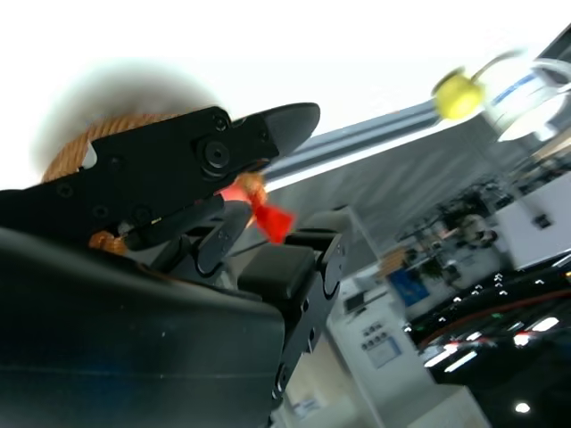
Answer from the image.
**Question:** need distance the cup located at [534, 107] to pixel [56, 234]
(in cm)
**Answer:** 59.0 centimetres.

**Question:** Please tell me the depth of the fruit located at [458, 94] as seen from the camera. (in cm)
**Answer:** 49.1 centimetres.

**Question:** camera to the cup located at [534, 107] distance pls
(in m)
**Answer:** 0.484 metres.

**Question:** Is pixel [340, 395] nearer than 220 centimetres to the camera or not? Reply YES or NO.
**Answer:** NO.

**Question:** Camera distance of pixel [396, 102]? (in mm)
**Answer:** 550 millimetres.

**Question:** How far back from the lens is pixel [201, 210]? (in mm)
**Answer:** 92 millimetres.

